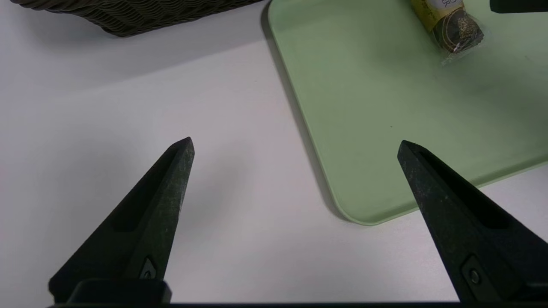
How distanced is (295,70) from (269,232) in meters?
0.173

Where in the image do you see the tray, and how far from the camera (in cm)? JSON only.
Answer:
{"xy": [385, 128], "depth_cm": 28.9}

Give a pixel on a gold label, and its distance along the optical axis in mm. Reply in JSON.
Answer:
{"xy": [453, 21], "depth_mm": 280}

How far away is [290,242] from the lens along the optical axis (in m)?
0.266

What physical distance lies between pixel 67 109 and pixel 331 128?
0.908 ft

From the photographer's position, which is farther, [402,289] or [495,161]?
[495,161]

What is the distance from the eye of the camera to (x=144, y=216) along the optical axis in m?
0.076

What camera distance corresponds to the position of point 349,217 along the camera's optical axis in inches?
10.44

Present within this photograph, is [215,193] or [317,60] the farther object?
[317,60]

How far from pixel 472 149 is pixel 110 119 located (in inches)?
14.96

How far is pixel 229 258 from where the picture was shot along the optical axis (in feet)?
0.858

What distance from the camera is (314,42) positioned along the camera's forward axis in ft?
1.008

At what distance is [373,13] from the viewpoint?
31.6cm

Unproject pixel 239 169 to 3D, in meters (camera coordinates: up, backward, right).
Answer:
(-0.014, -0.279, -0.034)

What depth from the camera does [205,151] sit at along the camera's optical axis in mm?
281

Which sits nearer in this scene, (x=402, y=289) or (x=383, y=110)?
(x=402, y=289)

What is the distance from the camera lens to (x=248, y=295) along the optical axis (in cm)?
25.5

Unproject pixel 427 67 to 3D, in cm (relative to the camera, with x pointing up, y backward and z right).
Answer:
(9.8, -30.4, 17.1)

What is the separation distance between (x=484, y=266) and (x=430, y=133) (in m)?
0.248
